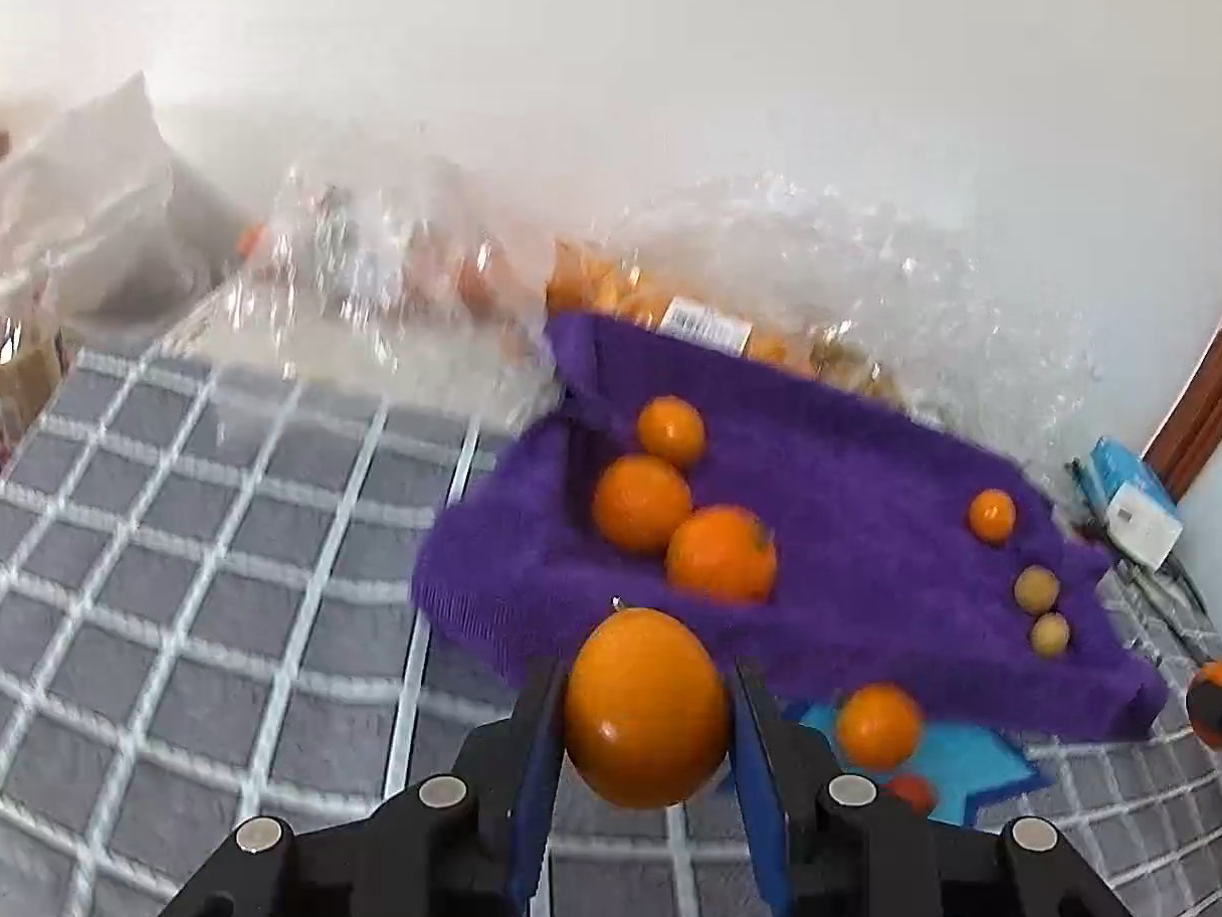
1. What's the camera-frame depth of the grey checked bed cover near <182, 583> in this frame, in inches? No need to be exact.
7in
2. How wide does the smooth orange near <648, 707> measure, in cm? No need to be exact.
3cm
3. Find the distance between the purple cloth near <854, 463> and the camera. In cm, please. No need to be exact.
37cm
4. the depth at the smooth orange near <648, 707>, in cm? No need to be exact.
10cm
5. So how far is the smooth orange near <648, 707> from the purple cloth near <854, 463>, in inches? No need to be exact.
12in
